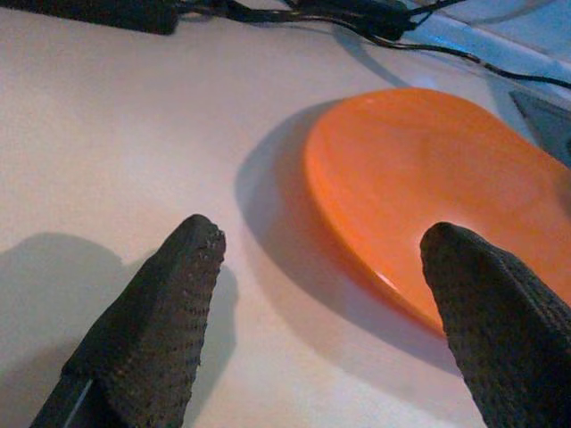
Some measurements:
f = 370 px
<question>Taking depth into account, what's the distance between point column 152, row 294 and the orange plate located at column 446, row 170?</question>
<answer>Around 21.7 cm, point to point.</answer>
<question>I want to know how far the orange plate located at column 446, row 170 is from the camera.</question>
<answer>It's 23.5 cm away.</answer>
<question>Of point column 335, row 69 and point column 152, row 294, which is a longer way from the camera?</question>
<answer>Point column 335, row 69, by depth.</answer>
